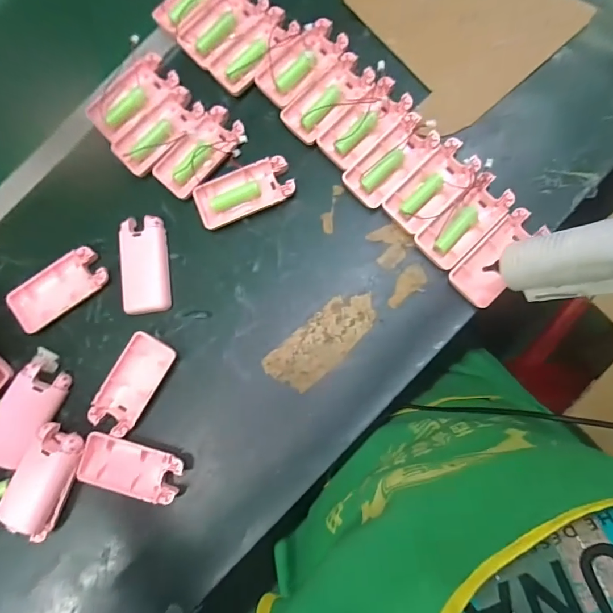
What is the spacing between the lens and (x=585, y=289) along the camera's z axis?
0.290 meters

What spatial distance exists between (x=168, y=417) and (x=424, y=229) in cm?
30.3

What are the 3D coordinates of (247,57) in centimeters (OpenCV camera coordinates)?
(-5.8, -25.1, 44.5)

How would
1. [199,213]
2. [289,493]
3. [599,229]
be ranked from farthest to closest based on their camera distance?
[199,213], [289,493], [599,229]

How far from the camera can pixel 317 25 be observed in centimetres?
43.6

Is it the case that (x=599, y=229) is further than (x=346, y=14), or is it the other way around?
(x=346, y=14)

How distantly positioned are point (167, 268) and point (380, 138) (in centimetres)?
24.4

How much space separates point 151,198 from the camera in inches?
17.49

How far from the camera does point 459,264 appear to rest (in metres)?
0.381

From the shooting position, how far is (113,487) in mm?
398

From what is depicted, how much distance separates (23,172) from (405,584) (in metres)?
0.509

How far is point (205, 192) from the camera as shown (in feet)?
1.401

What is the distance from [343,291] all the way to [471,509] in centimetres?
22.3

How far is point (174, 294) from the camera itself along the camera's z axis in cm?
43.0

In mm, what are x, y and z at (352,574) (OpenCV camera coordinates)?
(26, 149, 226)

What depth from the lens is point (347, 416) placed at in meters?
0.390

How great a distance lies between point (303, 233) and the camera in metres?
0.422

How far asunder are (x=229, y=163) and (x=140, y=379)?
22.7 centimetres

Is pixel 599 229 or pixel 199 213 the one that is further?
pixel 199 213

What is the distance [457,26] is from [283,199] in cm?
25.2

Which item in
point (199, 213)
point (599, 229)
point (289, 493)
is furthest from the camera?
point (199, 213)

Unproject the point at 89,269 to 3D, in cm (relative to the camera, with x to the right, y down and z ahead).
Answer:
(-21.2, -3.6, 43.7)
